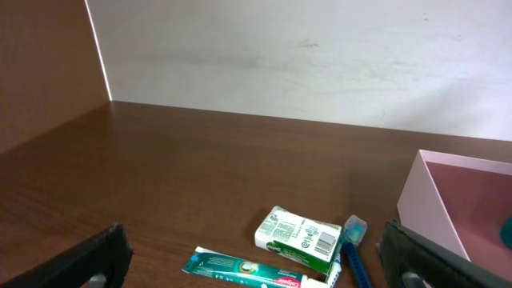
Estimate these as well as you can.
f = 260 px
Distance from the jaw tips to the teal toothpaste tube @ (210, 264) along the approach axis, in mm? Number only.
115

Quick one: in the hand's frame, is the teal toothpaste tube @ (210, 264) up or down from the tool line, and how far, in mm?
down: 157

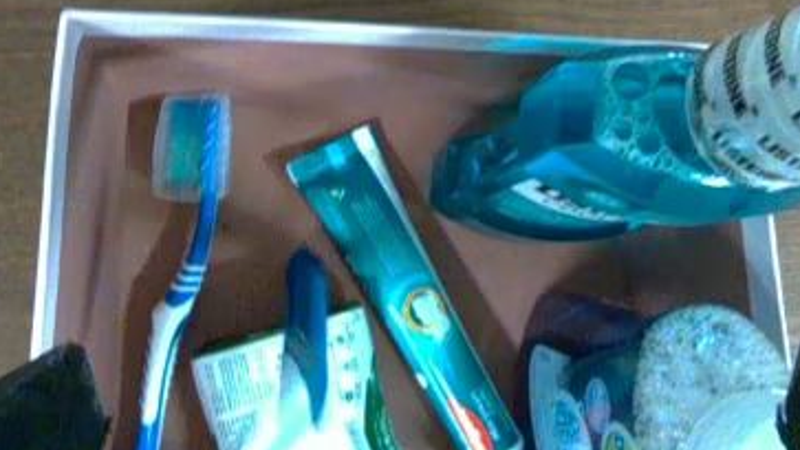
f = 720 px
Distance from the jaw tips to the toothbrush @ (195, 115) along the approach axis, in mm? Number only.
154

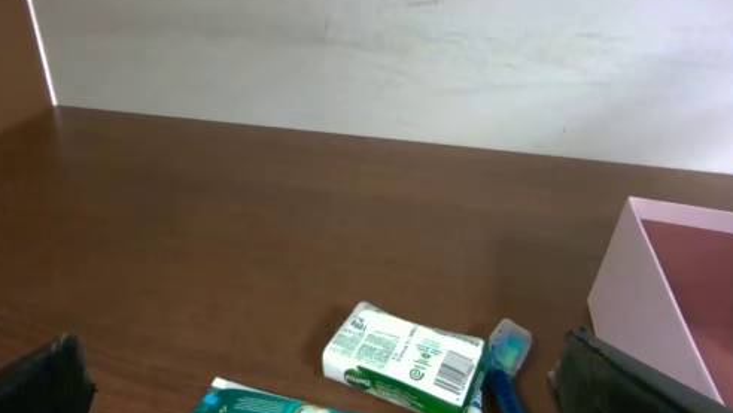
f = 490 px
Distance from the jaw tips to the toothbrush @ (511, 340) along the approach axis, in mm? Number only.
167

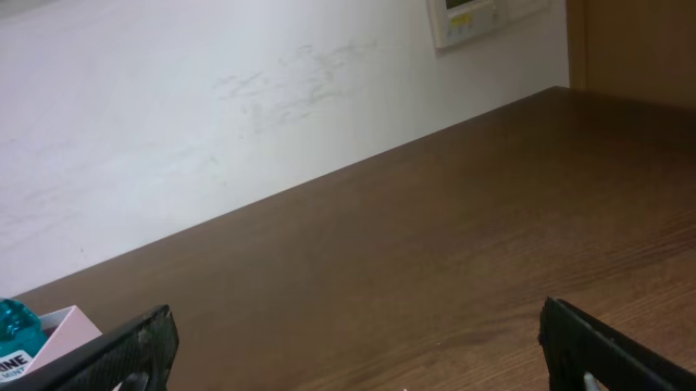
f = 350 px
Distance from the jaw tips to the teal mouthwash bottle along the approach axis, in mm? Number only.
129

